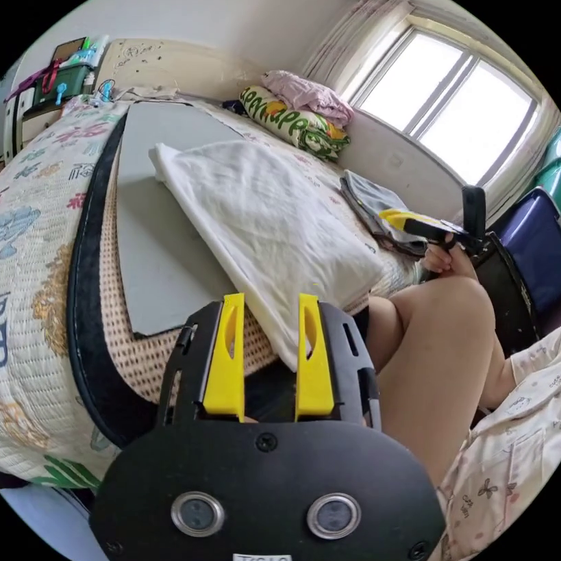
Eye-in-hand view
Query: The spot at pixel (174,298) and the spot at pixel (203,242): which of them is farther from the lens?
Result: The spot at pixel (203,242)
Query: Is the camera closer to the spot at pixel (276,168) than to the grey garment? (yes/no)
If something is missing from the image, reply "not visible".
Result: Yes
